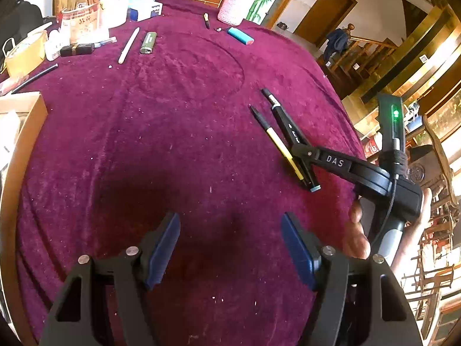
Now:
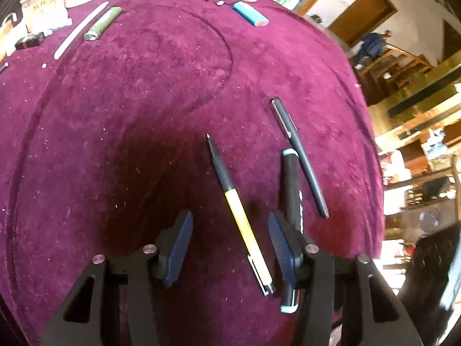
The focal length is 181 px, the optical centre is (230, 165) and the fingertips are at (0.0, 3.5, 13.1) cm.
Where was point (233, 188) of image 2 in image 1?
[269, 127]
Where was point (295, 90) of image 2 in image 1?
[282, 83]
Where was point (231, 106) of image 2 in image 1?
[251, 93]
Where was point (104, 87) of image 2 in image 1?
[175, 81]
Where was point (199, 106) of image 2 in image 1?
[234, 93]
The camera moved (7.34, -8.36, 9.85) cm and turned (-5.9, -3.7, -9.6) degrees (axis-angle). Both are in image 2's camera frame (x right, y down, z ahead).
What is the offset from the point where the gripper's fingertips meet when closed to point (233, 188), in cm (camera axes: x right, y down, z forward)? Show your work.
Match in image 1: (269, 127)
Lens distortion: small
Corrected for the turn = (269, 127) rotated by (5.9, 3.7, 9.6) degrees = (290, 115)
Shift in y = 115 - 188 = -73 px
Pixels from centre = 115 - 165 = -50 px
Depth = (focal length * move down - pixels from centre * move ahead) / shift = (181 * (-8.36) - (-50) * 9.85) / (-73) = (-1513.16 - (-492.5)) / (-73) = -1020.66 / (-73) = 14.0 cm
Right of the camera = (x - centre x) * depth / focal length = (233 - 230) * 14.0 / 181 = 0.2 cm
Down from the camera = (y - centre y) * depth / focal length = (188 - 165) * 14.0 / 181 = 1.8 cm
From the fingertips = (right, down, depth) - fingertips = (0.2, 1.8, 14.0) - (0.0, 3.5, 13.1) = (0.2, -1.7, 0.9) cm
Between the fingers? maybe
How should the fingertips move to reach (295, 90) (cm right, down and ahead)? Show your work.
Match in image 1: (282, 83)
Lens distortion: too large to triangulate
Estimated depth ~ 22.0 cm
Right of the camera ~ 8.8 cm
Down from the camera ~ -10.2 cm
From the fingertips = (right, down, depth) - fingertips = (8.8, -10.2, 22.0) - (0.0, 3.5, 13.1) = (8.8, -13.7, 8.9) cm
Between the fingers? no
